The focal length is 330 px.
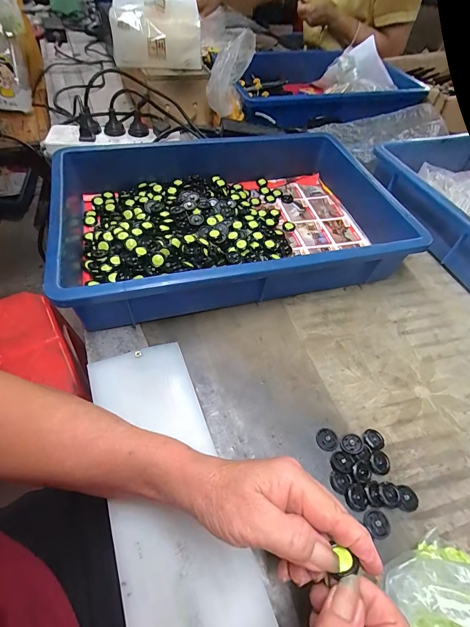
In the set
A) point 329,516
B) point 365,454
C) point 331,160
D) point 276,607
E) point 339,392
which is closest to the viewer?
point 329,516

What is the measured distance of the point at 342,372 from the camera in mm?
359

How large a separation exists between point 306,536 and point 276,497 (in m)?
0.025

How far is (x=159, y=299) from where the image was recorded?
333 mm

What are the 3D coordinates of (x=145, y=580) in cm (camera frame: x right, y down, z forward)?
(-6.3, 18.9, 23.2)

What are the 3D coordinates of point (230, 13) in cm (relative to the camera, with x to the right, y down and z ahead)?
(-1.3, -95.0, 103.6)

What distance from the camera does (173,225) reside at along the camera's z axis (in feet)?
1.436

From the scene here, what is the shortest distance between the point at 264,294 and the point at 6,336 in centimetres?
43.6

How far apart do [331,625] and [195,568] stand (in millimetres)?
107

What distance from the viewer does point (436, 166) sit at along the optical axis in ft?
1.815

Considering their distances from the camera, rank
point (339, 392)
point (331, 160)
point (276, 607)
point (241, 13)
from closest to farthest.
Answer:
1. point (276, 607)
2. point (339, 392)
3. point (331, 160)
4. point (241, 13)

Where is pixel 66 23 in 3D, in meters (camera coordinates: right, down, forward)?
(-0.478, -0.819, 0.926)

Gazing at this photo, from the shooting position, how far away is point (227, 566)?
24.0 centimetres

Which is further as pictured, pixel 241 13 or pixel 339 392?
pixel 241 13

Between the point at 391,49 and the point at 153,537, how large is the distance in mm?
1227

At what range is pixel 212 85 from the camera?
1.859 feet

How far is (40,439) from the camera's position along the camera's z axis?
9.14 inches

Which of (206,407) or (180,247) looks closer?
(206,407)

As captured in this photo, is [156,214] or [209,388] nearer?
[209,388]

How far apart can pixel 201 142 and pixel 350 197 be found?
241 mm

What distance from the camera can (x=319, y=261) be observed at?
35.6 cm

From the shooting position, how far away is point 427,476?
0.298 m

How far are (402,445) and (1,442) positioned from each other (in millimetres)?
339
